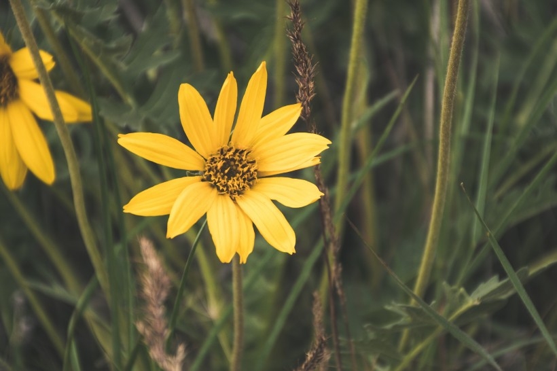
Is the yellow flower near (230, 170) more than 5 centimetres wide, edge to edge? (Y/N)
Y.
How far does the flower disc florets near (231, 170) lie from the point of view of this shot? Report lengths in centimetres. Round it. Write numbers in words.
Thirty-four centimetres.
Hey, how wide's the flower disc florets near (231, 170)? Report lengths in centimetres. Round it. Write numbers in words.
Two centimetres.
